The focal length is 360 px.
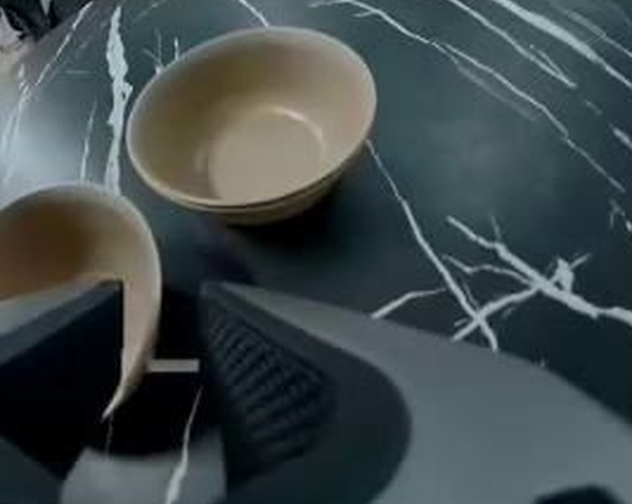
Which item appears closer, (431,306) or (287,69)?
(431,306)

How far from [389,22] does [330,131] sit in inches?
5.48

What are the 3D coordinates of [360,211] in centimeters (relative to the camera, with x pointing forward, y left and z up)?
(18.8, -2.2, 1.9)

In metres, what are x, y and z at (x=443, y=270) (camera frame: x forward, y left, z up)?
(0.174, -0.056, -0.010)

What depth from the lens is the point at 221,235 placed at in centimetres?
18.5

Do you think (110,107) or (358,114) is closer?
(358,114)

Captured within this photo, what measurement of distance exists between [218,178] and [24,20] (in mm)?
1526

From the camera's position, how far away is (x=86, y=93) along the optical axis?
0.245 m

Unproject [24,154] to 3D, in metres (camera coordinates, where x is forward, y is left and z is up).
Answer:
(0.214, 0.226, 0.062)

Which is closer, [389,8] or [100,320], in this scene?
[100,320]

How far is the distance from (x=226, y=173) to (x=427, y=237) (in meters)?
0.106

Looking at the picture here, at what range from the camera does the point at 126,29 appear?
0.963 ft

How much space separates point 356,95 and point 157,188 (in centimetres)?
10.2

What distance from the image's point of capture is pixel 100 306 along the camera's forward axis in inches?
3.33

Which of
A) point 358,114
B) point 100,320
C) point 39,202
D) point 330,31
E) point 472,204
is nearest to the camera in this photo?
point 100,320

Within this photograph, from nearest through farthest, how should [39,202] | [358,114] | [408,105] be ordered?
[39,202], [358,114], [408,105]

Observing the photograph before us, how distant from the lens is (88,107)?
0.776 ft

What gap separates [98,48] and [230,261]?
0.964 ft

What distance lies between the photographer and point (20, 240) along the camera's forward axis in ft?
0.411

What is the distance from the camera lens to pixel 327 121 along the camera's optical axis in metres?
0.192

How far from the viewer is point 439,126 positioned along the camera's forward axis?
208 mm

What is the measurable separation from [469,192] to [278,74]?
0.122 metres

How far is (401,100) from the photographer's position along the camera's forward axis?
219 mm
